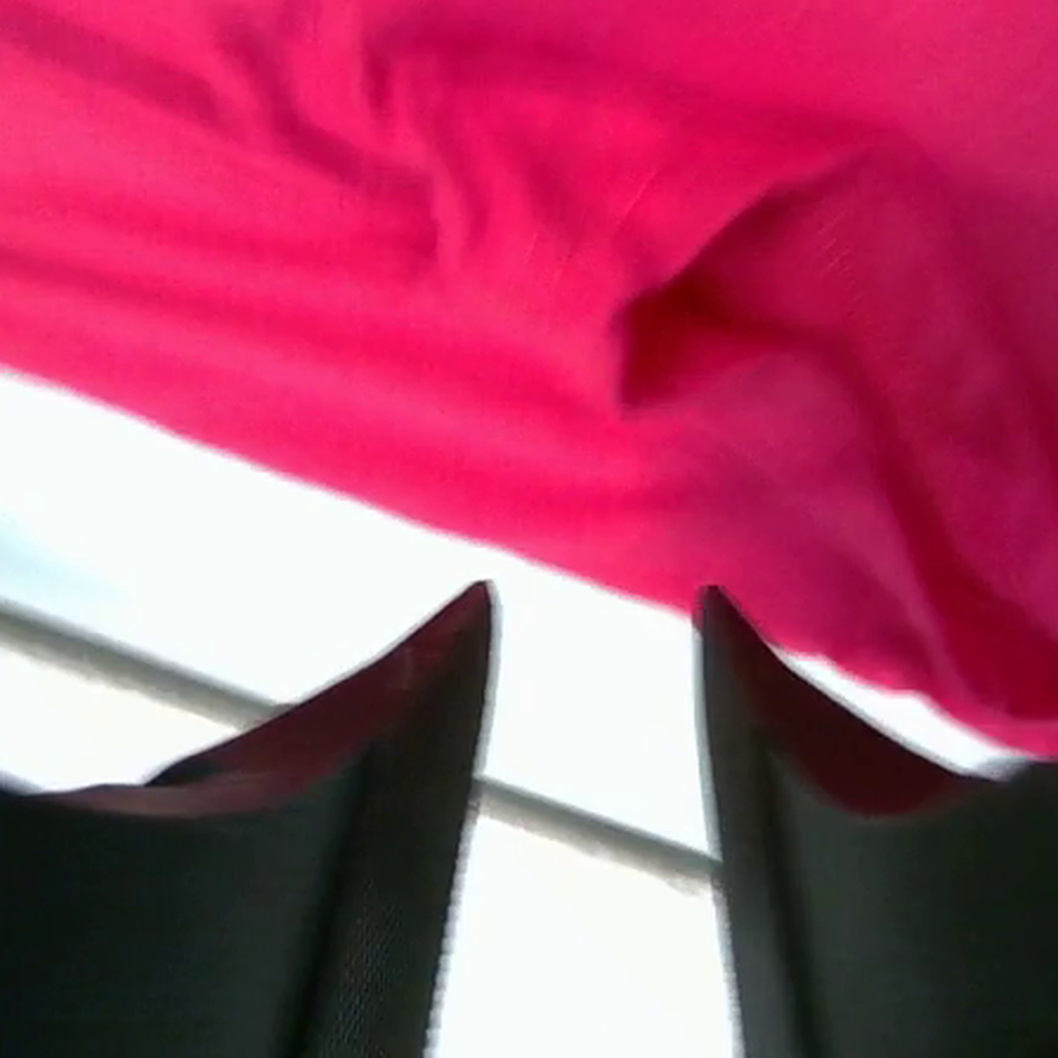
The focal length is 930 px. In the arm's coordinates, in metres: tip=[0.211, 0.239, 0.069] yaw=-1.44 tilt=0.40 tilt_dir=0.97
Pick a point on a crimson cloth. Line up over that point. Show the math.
Crimson cloth: at (879, 279)
Going straight down, the gripper lands at: (679, 443)
Offset right in the picture ≈ 0.034 m
Offset up in the picture ≈ 0.040 m
Picture right, in the arm's axes = (cos(yaw), sin(yaw)) = (cos(-1.44), sin(-1.44)) = (0.130, -0.991)
Picture up, in the arm's axes = (-sin(yaw), cos(yaw)) = (0.991, 0.130)
Move = offset right · picture right + offset up · picture up = 0.034 · (0.130, -0.991) + 0.040 · (0.991, 0.130) = (0.044, -0.028) m
Goal = tip + move = (0.211, 0.239) + (0.044, -0.028) = (0.255, 0.211) m
Length of the move = √(0.044² + (-0.028)²) = 0.052 m
Lined up before moving (within 0.02 m)? 0.052 ≥ 0.02, so no
